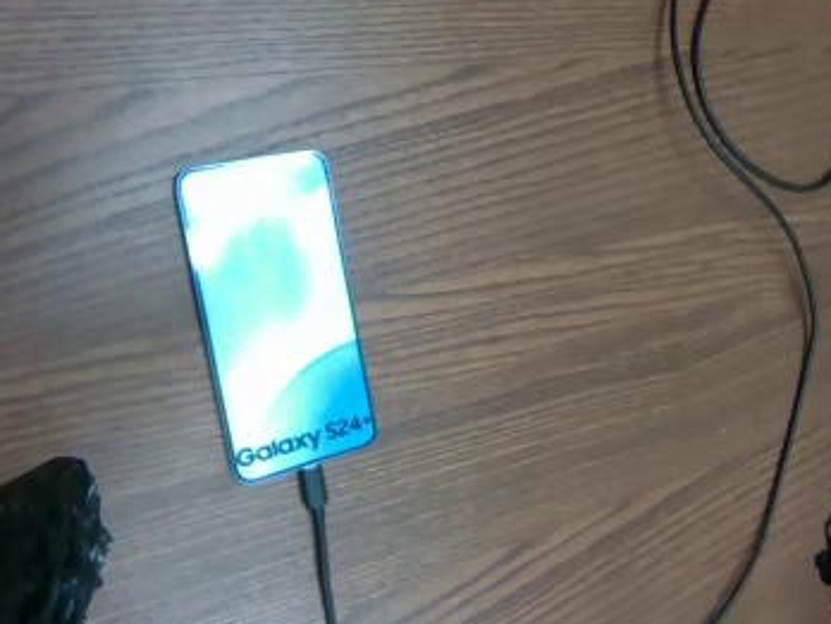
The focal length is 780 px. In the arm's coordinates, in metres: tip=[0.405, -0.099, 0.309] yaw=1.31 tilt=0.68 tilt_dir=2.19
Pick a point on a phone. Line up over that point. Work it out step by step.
Phone: pixel (256, 202)
Going straight down, the gripper lands at: (175, 323)
Offset right in the image ≈ 0.036 m
Offset up in the image ≈ 0.060 m
Image right, in the arm's axes = (cos(yaw), sin(yaw)) = (cos(1.31), sin(1.31)) = (0.258, 0.966)
Image up, in the arm's axes = (-sin(yaw), cos(yaw)) = (-0.966, 0.258)
Move = offset right × image right + offset up × image up = 0.036 × (0.258, 0.966) + 0.060 × (-0.966, 0.258) = (-0.049, 0.050) m
Target = tip + move = (0.405, -0.099) + (-0.049, 0.050) = (0.356, -0.049) m
Distance to move = √((-0.049)² + 0.050²) = 0.070 m
Already lined up (within 0.02 m)? 0.070 ≥ 0.02, so no
